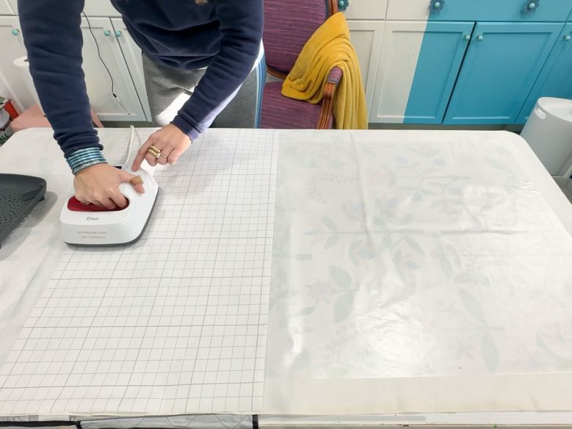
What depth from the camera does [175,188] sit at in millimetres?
835

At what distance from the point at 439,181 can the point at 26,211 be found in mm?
900

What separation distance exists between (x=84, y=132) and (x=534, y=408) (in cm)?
92

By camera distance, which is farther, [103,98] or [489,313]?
[103,98]

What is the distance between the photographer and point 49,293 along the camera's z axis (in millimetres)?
642

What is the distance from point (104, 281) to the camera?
655 millimetres

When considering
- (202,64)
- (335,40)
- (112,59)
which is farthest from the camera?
(112,59)

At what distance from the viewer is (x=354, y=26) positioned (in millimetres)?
1913

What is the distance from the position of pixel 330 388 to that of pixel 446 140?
0.72 metres

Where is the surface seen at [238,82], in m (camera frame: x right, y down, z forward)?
(-0.11, -0.30, 0.83)

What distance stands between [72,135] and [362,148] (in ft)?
2.13

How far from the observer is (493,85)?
2081 mm

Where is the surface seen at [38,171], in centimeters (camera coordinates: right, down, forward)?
(-59, -10, 89)

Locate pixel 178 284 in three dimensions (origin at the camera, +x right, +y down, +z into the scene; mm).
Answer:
(-187, 123, 643)

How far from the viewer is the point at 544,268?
0.65 metres

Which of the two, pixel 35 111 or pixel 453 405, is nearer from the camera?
pixel 453 405

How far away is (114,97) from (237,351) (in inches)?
86.2

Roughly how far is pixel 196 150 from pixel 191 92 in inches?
13.1

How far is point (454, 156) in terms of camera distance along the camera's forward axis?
89cm

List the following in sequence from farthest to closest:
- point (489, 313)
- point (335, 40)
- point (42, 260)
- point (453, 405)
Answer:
1. point (335, 40)
2. point (42, 260)
3. point (489, 313)
4. point (453, 405)

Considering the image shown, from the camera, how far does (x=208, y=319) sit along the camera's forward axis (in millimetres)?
592

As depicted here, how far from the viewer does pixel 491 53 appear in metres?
1.94
